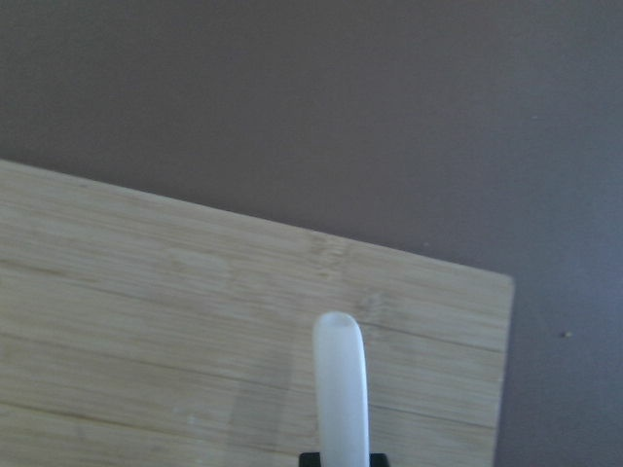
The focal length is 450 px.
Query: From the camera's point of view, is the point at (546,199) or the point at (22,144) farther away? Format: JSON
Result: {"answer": "point at (546,199)"}
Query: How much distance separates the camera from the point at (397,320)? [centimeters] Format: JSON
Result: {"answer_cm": 18.4}
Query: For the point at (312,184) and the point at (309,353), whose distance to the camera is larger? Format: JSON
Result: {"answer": "point at (312,184)"}
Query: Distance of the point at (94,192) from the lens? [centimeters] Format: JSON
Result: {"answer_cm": 17.4}
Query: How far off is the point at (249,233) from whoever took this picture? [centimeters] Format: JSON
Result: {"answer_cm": 18.1}
